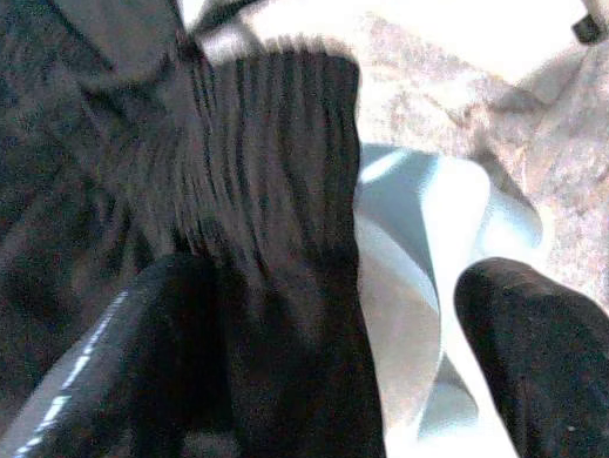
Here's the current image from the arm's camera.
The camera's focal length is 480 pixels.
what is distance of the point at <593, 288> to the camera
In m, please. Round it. 0.58 m.
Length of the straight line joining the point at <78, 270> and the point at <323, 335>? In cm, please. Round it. 6 cm.
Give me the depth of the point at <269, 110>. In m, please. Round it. 0.09 m.
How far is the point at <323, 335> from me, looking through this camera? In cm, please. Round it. 8 cm.
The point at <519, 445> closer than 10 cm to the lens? Yes.
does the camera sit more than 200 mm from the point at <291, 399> No.
